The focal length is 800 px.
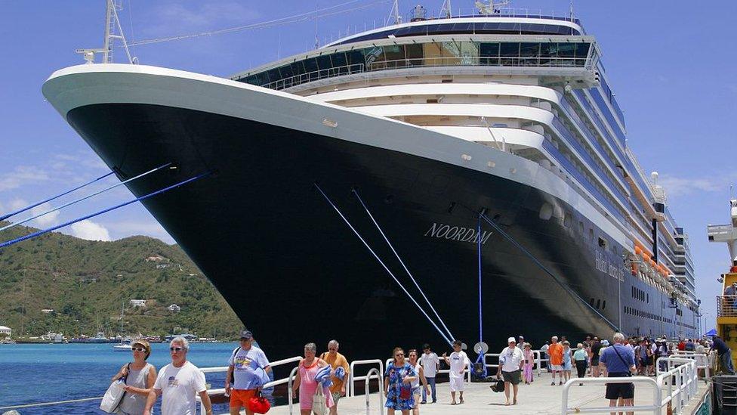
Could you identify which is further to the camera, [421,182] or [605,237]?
[605,237]

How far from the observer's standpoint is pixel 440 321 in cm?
1781

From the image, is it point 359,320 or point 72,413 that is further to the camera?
point 72,413

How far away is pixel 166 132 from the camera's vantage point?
1505 cm

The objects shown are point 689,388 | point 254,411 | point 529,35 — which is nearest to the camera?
point 254,411

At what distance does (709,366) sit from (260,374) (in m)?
16.5

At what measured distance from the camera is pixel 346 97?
22.4 metres

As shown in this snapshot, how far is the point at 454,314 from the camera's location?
18.8 m

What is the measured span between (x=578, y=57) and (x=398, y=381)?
1640 centimetres

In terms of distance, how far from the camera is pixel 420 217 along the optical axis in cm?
1722

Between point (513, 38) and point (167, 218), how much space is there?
1185cm

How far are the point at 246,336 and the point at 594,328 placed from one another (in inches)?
782

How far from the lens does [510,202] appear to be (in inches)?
746

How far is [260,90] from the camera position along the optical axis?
49.7 feet

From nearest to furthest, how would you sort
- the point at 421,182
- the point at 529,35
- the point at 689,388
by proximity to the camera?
the point at 689,388 → the point at 421,182 → the point at 529,35

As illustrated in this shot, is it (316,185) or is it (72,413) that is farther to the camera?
(72,413)

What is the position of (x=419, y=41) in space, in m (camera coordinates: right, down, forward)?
(1.52, -4.94, 23.86)

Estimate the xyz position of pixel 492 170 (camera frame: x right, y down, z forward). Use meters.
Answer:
(2.80, -0.84, 18.09)

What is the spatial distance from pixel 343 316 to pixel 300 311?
3.21 feet

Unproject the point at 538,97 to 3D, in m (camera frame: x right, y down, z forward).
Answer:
(4.72, -3.06, 22.23)

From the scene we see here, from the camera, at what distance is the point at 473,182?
17828mm

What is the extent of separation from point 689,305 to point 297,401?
200 ft

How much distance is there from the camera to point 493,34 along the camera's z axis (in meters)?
25.1
